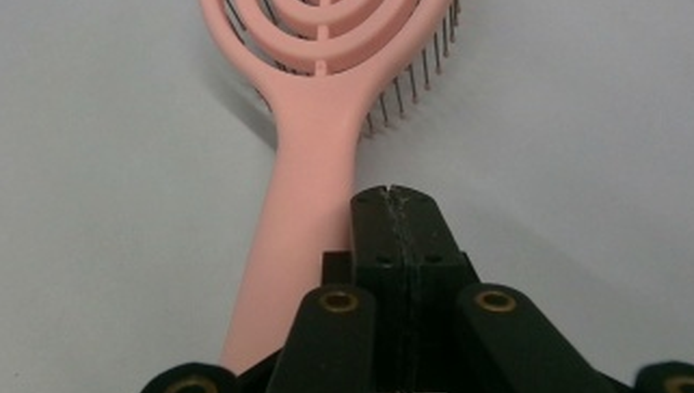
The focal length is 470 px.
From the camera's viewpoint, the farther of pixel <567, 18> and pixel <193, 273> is pixel <567, 18>.
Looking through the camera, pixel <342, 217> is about 9.2 cm away.
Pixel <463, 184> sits 13.1 cm from the camera.
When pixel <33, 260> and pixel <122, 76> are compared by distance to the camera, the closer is pixel <33, 260>.
